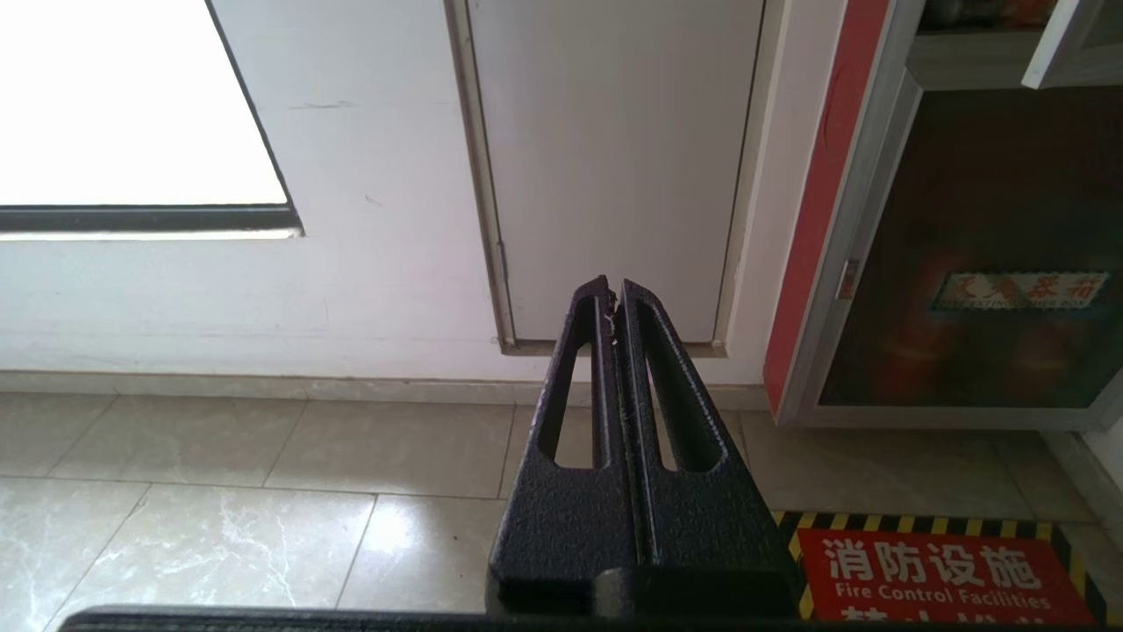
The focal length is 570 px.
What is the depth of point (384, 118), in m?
1.098
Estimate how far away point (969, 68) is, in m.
0.792
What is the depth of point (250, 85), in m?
1.075
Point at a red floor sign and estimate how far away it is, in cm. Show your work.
Location: (883, 576)
Edges: (806, 573), (1069, 581)
Span in the image = √((1069 − 806)² + (581 − 573)²) = 263 px
Real span ≈ 50.7 cm
Distance = focal length × real span ÷ span in the image = 570 × 50.7 ÷ 263 = 109.9 cm
